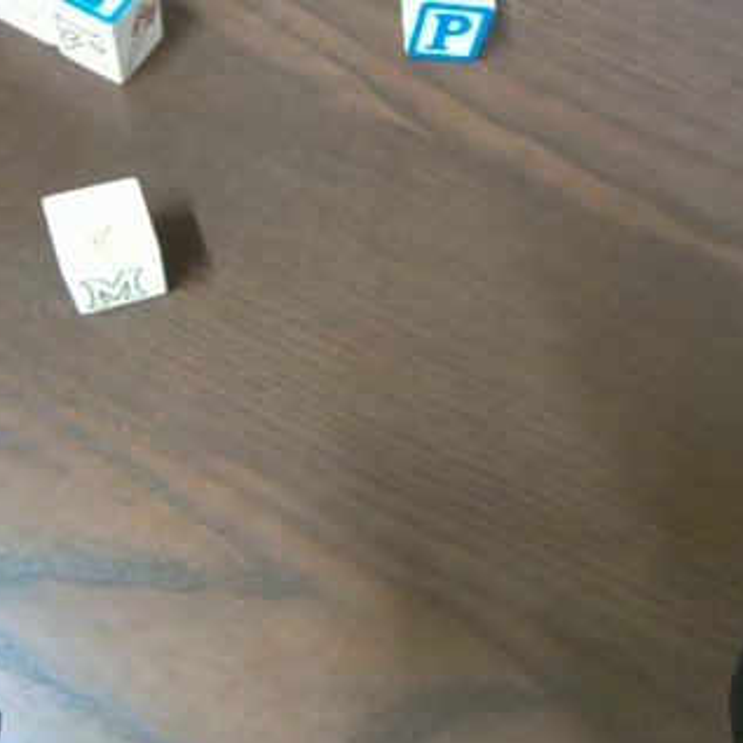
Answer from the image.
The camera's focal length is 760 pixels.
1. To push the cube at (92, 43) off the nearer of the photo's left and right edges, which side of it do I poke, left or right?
Right
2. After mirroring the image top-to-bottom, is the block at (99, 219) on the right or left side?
Left
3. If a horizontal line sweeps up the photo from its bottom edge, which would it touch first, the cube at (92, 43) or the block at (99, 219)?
The block
